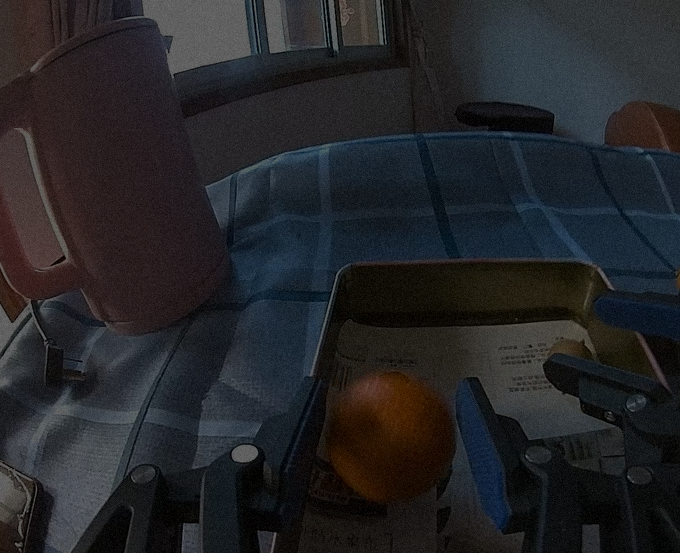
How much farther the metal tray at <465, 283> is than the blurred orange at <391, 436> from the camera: 3.8 inches.
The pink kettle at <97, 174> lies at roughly 7.5 inches from the camera.
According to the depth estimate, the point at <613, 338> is 5.5 inches from the camera.
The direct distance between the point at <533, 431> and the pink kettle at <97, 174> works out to 11.7 inches.
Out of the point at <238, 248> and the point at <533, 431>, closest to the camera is the point at <533, 431>.
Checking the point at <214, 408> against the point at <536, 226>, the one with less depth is the point at <214, 408>.
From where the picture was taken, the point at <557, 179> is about 12.4 inches away.
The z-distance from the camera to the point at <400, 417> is 3.8 inches.
